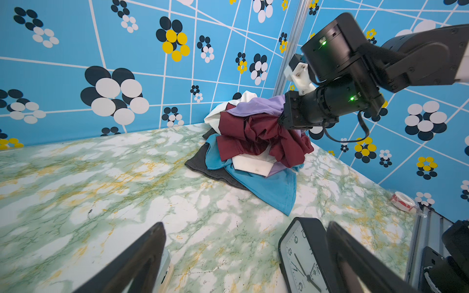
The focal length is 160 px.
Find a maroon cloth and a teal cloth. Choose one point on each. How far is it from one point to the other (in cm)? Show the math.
Maroon cloth: pixel (248, 133), depth ~ 45.6 cm
Teal cloth: pixel (274, 188), depth ~ 45.5 cm
Gap across the image ~ 16.0 cm
Depth gap = 45.6 - 45.5 = 0.1 cm
Straight-line distance = sqrt(gap across the image**2 + depth gap**2) = sqrt(16.0**2 + 0.1**2) = 16.0 cm
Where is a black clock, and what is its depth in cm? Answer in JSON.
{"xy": [306, 269], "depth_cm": 25.9}
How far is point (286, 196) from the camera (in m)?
0.451
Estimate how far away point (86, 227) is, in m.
0.291
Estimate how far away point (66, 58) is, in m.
0.403
